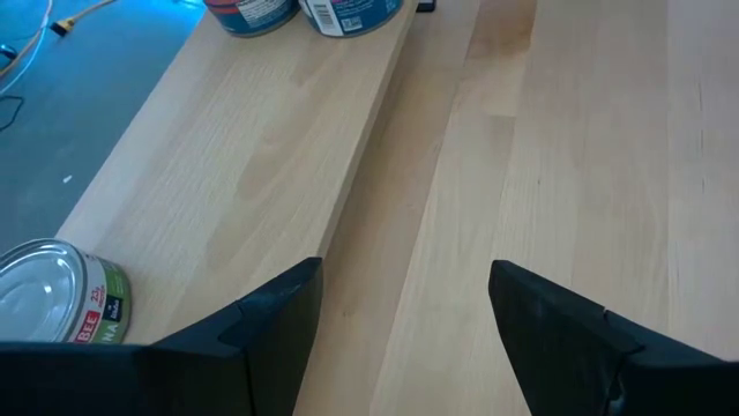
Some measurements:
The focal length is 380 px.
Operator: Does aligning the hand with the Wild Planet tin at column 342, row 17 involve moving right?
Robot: no
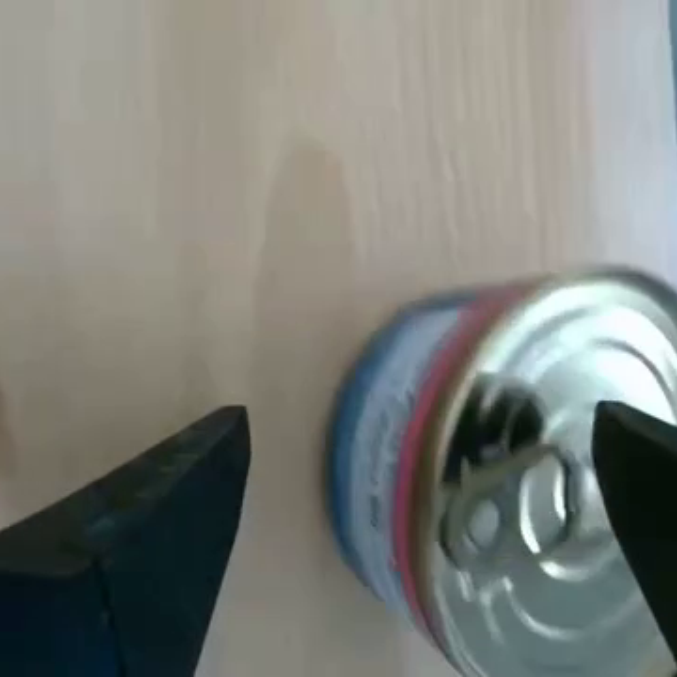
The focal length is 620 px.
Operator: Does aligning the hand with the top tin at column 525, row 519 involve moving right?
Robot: yes
